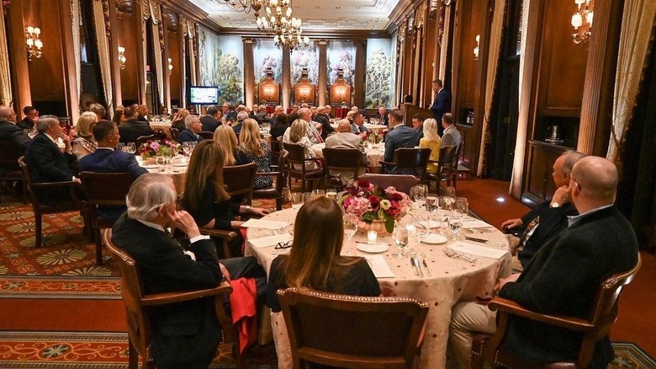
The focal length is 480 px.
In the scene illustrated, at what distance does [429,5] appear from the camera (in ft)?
43.0

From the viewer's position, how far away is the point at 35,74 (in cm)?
935

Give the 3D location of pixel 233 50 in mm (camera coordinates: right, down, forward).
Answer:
(-4159, -5860, 21188)

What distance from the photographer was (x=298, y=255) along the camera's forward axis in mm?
1897

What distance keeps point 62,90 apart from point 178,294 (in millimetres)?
8843

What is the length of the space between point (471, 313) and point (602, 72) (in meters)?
4.26

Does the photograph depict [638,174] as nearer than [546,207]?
No

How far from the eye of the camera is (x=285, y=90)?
20906 millimetres

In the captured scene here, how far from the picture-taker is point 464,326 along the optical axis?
7.98ft

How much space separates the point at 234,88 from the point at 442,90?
12391mm

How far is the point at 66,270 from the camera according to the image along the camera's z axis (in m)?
4.52

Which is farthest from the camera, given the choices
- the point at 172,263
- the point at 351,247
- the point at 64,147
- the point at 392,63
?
the point at 392,63

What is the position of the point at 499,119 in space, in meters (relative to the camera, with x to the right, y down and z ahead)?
(3.35, -1.27, 9.42)

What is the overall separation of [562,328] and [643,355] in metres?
1.54

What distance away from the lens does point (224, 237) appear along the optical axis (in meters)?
3.35

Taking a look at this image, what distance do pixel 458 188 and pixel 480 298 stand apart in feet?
20.1

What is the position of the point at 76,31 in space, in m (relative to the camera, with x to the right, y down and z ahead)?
(-5.12, -3.11, 9.83)

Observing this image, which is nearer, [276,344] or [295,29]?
[276,344]

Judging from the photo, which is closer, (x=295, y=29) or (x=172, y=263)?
(x=172, y=263)

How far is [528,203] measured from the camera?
7.17 m

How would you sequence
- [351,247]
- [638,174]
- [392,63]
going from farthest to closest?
[392,63], [638,174], [351,247]

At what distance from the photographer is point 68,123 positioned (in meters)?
9.30

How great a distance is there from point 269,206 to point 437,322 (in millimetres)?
4875
